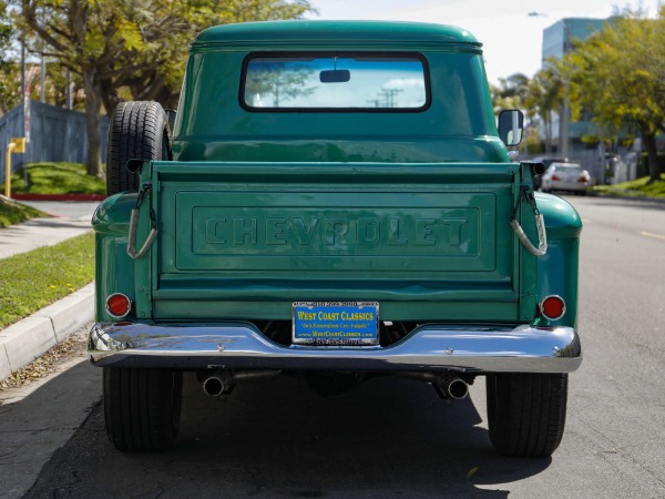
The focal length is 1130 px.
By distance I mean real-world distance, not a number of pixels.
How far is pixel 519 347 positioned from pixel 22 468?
2.31m

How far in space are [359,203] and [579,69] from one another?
5344 centimetres

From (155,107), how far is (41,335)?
2630 millimetres

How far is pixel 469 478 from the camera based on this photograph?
198 inches

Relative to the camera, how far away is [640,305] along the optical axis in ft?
36.6

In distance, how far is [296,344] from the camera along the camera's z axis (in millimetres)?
4809

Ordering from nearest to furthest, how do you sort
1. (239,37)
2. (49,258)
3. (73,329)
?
1. (239,37)
2. (73,329)
3. (49,258)

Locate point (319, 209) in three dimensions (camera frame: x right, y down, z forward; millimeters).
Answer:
(-54, -173, 4812)

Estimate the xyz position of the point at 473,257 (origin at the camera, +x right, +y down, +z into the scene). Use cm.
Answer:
(61, 4, 484)

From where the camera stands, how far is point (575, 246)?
499cm

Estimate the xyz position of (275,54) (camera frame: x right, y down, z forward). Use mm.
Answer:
(-336, -1144, 6629)

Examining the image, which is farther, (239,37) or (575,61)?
(575,61)

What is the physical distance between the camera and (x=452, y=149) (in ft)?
21.0

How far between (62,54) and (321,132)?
85.2 ft

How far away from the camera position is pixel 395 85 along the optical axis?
6621mm

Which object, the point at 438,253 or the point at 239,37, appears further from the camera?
the point at 239,37

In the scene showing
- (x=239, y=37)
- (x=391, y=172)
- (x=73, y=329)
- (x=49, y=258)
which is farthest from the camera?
(x=49, y=258)

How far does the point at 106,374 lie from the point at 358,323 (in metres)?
1.22

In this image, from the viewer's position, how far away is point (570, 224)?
4934 mm

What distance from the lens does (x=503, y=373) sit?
4914 mm

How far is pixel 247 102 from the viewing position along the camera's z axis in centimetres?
656

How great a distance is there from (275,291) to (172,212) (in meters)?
0.56

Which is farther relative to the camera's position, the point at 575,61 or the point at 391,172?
the point at 575,61
